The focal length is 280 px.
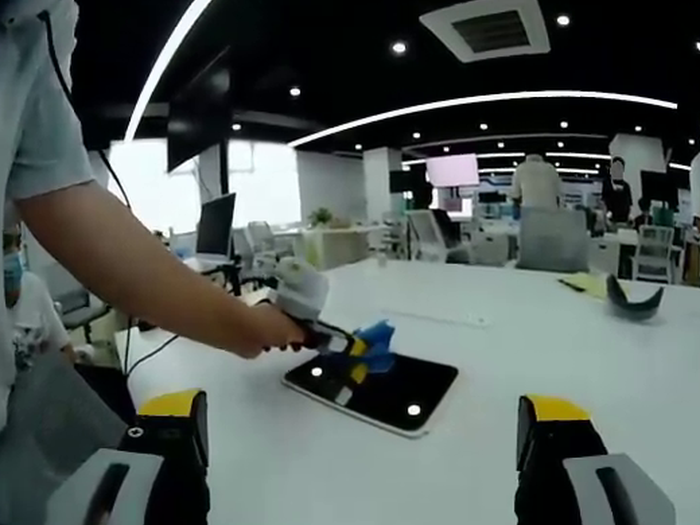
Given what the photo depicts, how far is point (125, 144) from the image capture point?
2979 millimetres

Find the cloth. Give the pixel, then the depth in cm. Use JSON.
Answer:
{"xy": [374, 343], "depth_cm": 45.5}

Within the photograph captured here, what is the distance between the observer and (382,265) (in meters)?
1.24

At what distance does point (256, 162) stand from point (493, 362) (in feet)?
17.51

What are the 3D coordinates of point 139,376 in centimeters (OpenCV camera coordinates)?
(-38.3, 20.2, 37.9)

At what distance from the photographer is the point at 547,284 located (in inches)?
29.87

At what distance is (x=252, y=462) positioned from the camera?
0.758 ft

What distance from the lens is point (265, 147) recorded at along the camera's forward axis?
5.03 metres

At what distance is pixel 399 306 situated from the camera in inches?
27.74

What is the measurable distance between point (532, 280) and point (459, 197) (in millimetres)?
2425

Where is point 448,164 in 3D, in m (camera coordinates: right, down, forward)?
(1.099, -1.095, 2.910)

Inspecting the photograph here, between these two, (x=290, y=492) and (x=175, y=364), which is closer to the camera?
(x=290, y=492)

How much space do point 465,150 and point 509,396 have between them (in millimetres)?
6739

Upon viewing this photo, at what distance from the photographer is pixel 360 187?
22.303 feet

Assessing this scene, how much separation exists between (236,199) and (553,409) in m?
0.99

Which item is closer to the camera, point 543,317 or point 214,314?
point 214,314

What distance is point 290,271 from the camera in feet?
1.17
